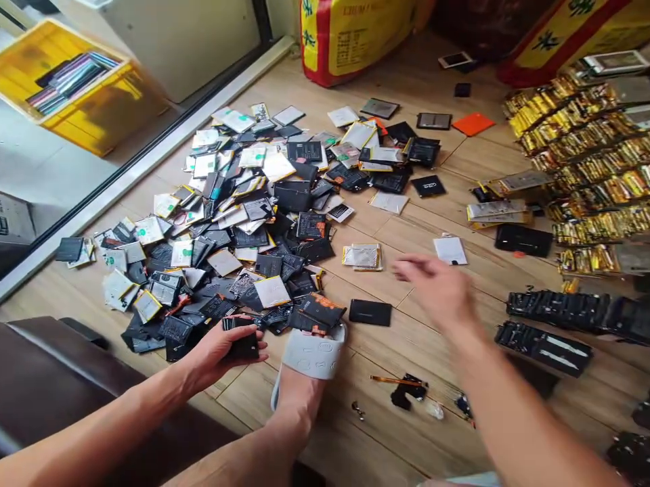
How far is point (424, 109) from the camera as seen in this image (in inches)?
24.10

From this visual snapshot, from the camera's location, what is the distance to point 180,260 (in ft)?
1.592

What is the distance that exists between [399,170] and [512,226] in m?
0.316

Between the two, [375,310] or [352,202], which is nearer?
[375,310]

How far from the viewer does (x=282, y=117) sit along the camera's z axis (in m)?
0.597

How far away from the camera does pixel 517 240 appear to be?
1.808ft

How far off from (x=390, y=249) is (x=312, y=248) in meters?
0.187

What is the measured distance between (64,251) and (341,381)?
0.846 meters

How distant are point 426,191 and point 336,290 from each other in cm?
39.0

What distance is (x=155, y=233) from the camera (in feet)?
1.656

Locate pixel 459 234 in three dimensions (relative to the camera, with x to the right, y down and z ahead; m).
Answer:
(0.310, -0.028, 0.549)

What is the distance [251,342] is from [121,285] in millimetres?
415

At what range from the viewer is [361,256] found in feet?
1.689

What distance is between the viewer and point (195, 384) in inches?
10.24

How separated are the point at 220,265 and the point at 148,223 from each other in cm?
26.5

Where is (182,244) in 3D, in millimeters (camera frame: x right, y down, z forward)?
(-366, 5, 496)

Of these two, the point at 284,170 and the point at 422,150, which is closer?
the point at 284,170

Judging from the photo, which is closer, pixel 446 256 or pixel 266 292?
pixel 266 292

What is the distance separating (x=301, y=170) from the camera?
49.0 centimetres

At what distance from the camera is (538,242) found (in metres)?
0.554

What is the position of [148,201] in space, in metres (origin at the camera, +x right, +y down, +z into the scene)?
(-0.521, -0.165, 0.554)
